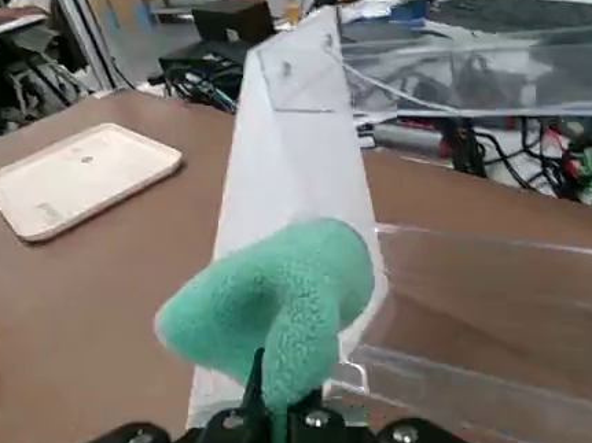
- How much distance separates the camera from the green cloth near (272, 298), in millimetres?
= 144
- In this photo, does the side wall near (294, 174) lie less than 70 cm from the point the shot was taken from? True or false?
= true
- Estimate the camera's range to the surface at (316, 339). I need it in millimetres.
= 130
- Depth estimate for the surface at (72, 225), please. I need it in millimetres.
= 647
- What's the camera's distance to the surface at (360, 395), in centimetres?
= 34.2
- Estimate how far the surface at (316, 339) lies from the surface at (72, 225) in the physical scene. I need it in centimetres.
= 58.4
